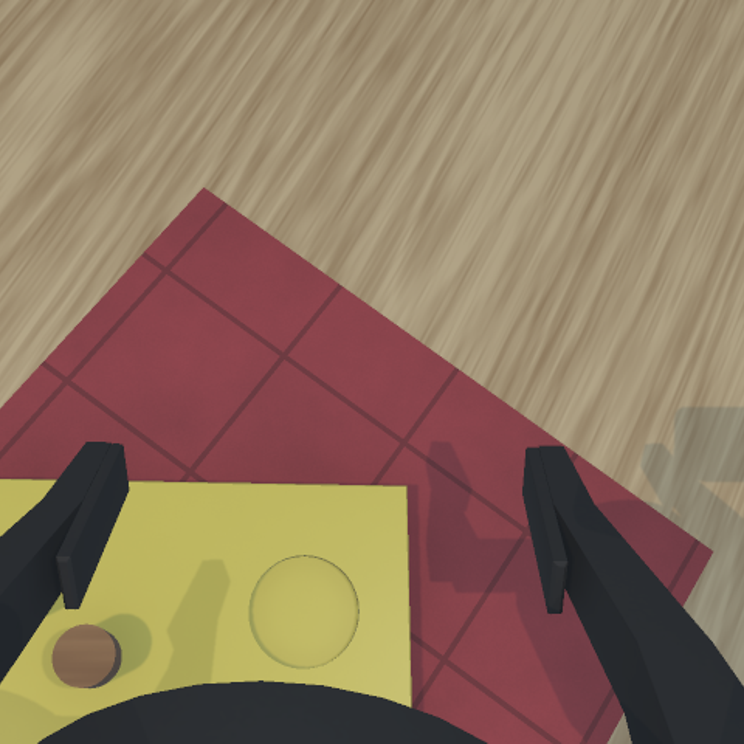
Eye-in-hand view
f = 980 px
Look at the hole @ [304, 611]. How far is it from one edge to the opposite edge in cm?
~4 cm.
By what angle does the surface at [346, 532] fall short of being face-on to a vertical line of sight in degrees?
~0°.
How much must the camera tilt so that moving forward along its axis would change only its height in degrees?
~20°.
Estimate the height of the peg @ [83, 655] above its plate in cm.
~2 cm.
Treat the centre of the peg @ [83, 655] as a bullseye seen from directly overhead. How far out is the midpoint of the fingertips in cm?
~6 cm.
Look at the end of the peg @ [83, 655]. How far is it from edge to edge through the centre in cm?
~2 cm.
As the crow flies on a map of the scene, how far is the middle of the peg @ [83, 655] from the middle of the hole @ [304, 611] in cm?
~7 cm.
